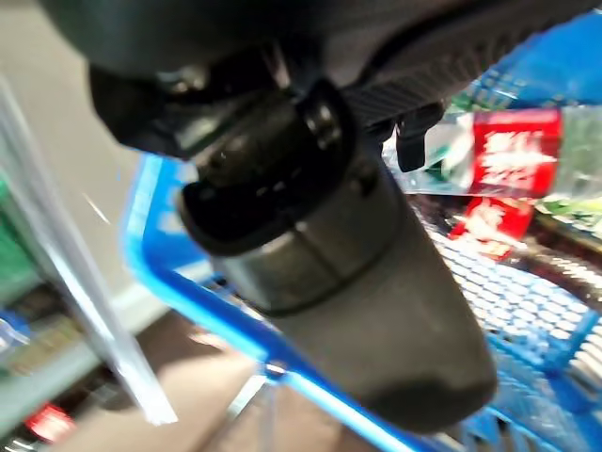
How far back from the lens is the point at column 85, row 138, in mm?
674 millimetres
